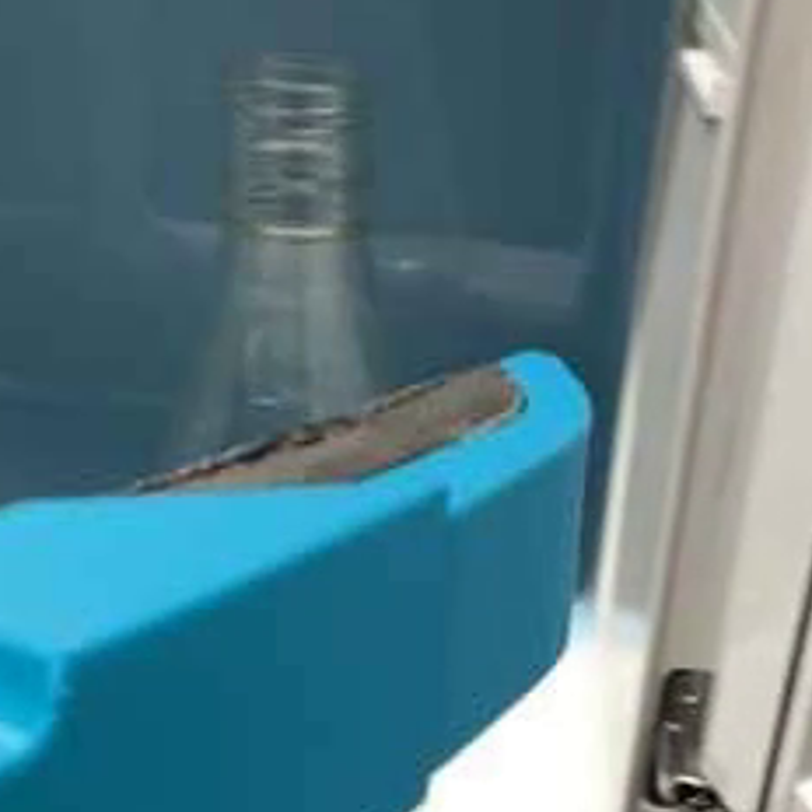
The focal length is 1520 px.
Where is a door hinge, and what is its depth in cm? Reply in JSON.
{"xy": [684, 712], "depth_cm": 31.3}
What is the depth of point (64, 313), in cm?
48.4
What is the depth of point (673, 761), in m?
0.310
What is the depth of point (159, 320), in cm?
48.6
